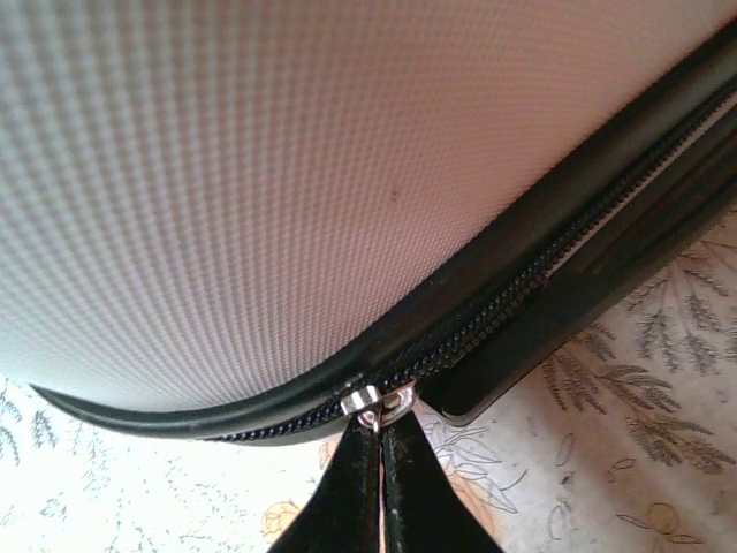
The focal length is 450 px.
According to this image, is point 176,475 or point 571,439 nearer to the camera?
point 571,439

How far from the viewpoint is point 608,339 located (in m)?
0.177

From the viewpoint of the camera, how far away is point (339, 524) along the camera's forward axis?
53mm

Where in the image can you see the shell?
(289, 173)

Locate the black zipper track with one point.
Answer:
(518, 288)

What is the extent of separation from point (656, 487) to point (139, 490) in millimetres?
202

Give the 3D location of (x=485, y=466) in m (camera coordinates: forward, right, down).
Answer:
(0.167, 0.043, 0.069)

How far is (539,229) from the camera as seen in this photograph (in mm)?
92

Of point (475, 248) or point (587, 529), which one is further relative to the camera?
point (587, 529)

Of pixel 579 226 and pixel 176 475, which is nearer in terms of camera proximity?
pixel 579 226

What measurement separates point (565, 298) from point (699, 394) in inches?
3.72

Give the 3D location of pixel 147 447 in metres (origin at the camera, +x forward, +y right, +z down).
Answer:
(0.200, -0.100, 0.075)

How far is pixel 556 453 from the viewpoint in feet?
0.537

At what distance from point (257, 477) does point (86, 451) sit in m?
0.088

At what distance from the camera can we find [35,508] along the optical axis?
198mm

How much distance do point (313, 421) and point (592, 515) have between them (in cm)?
11.6

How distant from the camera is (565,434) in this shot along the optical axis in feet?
0.543

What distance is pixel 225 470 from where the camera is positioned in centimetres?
18.7

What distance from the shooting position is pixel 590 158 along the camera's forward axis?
91 mm
